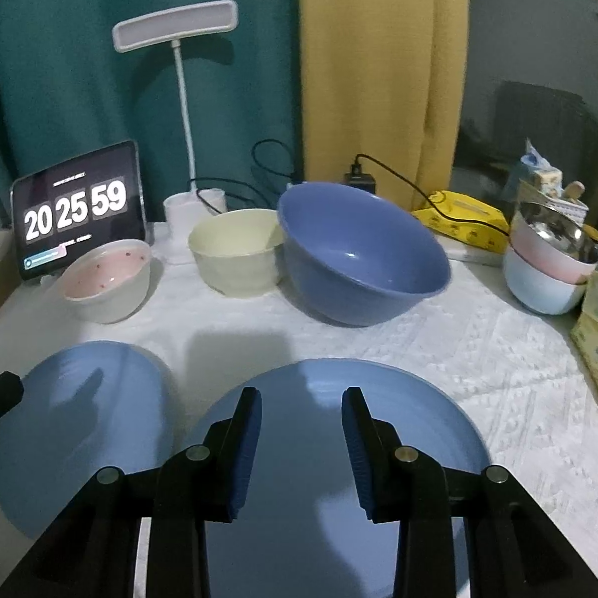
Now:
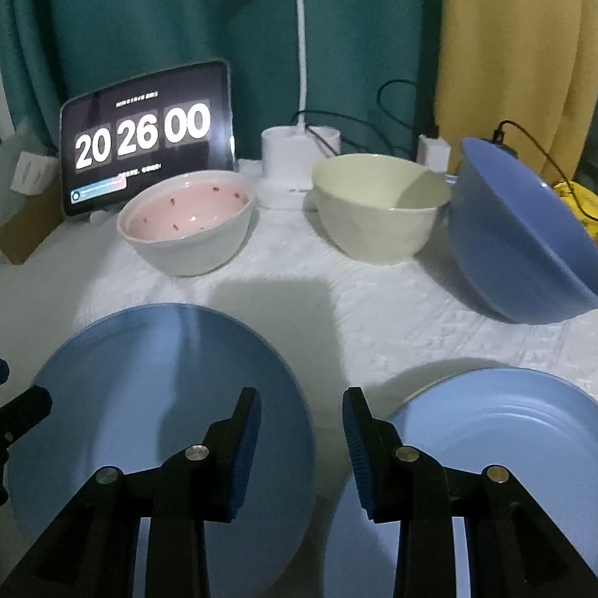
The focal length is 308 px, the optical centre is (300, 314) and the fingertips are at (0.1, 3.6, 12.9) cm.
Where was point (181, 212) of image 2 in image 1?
[104, 274]
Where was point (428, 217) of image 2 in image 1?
[267, 257]
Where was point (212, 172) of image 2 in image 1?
[124, 241]
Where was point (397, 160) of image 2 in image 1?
[260, 210]
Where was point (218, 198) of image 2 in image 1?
[129, 261]
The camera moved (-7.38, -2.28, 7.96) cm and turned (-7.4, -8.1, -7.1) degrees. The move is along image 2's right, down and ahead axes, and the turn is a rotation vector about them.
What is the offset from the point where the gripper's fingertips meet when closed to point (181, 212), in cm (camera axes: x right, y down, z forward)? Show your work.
Match in image 1: (104, 274)
Lens distortion: too large to triangulate
Depth ~ 27.9 cm
Right of the camera ~ -11.9 cm
Down from the camera ~ -10.2 cm
From the fingertips = (right, down, depth) - fingertips = (-11.9, -10.2, 27.9) - (0.1, 3.6, 12.9) = (-12.0, -13.8, 15.0) cm
Would the fingertips close on that exact spot? no
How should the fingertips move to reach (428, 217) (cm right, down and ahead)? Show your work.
Match in image 1: (267, 257)
Lens distortion: too large to triangulate
Depth ~ 20.1 cm
Right of the camera ~ 9.2 cm
Down from the camera ~ -7.0 cm
From the fingertips = (right, down, depth) - fingertips = (9.2, -7.0, 20.1) - (0.1, 3.6, 12.9) = (9.1, -10.6, 7.2) cm
Would the fingertips close on that exact spot? no
